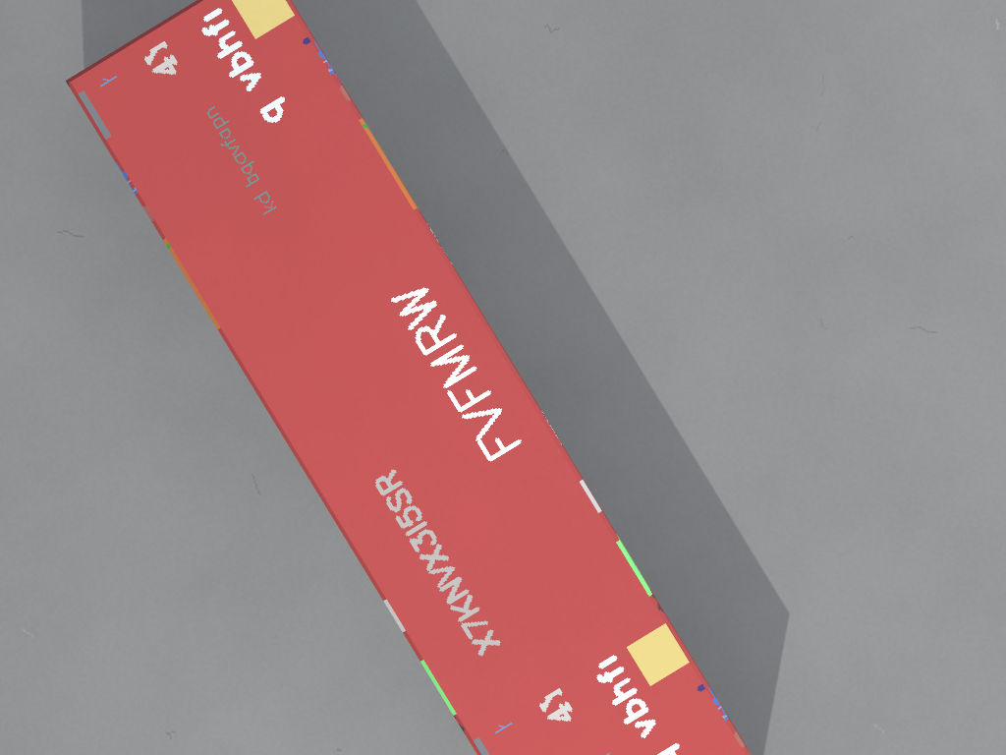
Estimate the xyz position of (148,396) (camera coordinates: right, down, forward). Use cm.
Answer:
(-7.4, 0.4, 81.3)

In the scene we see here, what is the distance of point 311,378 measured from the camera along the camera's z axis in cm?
77.6

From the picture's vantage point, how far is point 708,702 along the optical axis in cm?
77.7

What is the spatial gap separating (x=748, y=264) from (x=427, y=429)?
3.26 inches

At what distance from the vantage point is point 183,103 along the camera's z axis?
2.543 ft

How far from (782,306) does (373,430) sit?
0.095 m

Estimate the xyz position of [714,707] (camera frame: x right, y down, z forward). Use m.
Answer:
(0.042, 0.066, 0.777)

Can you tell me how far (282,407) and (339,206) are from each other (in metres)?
0.042

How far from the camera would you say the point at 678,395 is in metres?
0.812

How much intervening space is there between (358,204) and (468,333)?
34 mm

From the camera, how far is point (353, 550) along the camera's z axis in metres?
0.777

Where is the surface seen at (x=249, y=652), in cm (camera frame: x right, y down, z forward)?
(-5.3, 5.8, 81.3)

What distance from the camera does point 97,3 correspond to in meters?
0.811

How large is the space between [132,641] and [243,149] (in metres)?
0.111

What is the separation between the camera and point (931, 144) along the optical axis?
81.2cm

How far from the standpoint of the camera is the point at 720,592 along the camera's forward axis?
81.3 centimetres

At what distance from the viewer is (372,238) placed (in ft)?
2.545

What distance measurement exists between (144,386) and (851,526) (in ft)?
0.496
